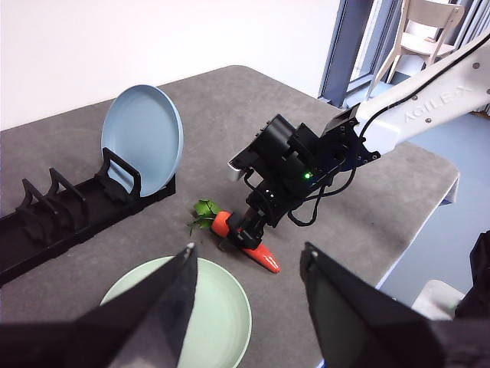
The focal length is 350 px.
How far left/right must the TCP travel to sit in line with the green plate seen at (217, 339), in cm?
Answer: The TCP must translate sideways to align with the green plate seen at (217, 339), by 4.5 cm to the left.
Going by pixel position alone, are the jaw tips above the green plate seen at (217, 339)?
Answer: Yes.
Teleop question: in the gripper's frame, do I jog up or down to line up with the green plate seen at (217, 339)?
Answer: In the gripper frame, the vertical direction toward the green plate seen at (217, 339) is down.
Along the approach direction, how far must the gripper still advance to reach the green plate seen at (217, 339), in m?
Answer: The remaining forward travel before the fingers are even with the green plate seen at (217, 339) is 0.254 m.
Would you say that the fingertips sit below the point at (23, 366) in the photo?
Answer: No.
